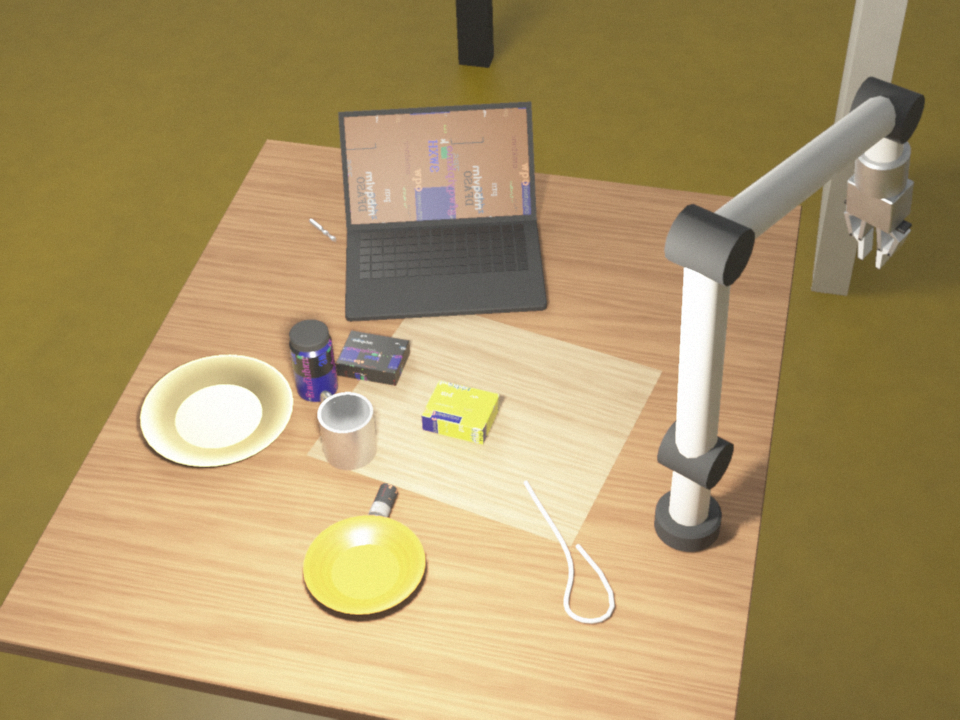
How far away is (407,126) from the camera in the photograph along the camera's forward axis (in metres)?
2.289

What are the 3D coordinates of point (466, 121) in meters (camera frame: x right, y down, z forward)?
(-0.022, -0.381, 2.290)

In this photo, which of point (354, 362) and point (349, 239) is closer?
point (354, 362)

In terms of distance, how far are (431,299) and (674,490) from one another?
559 millimetres

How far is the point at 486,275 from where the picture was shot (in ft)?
7.314

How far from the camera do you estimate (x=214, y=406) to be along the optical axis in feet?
6.754

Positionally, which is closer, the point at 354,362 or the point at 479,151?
the point at 354,362

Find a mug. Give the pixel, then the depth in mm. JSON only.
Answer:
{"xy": [347, 418], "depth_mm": 2000}

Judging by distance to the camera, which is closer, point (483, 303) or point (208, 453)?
point (208, 453)

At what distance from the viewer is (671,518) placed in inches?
72.88

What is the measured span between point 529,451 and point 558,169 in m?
2.077

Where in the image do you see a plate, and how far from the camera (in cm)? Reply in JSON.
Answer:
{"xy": [216, 410], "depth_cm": 205.3}

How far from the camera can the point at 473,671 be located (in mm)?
1738

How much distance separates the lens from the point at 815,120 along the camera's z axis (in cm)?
407.7

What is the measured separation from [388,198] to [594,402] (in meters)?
0.517

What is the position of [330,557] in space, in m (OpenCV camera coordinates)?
(-0.194, 0.256, 1.857)

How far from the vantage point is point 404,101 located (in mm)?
4202

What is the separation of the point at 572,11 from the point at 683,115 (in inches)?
25.25

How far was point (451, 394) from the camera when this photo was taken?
79.69 inches
